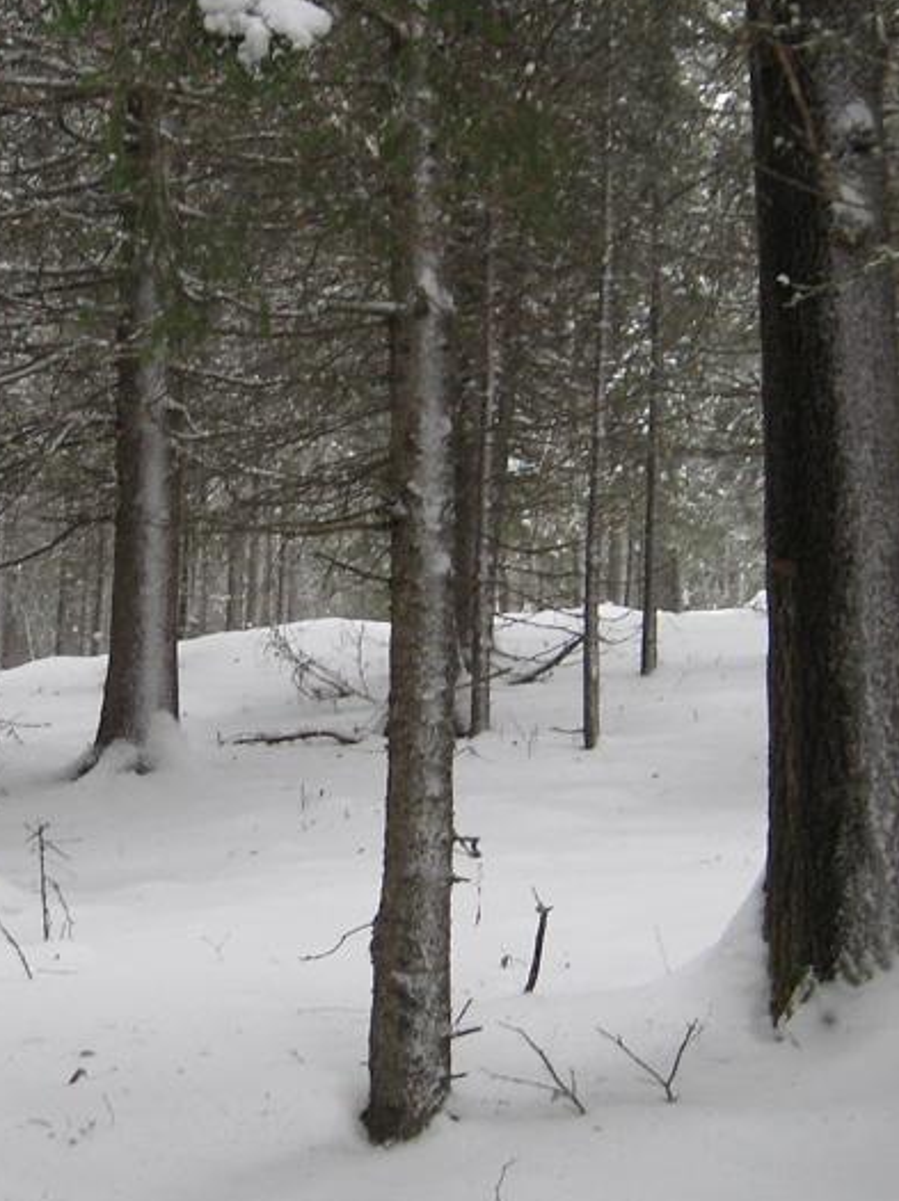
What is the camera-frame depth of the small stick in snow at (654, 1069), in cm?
534.8
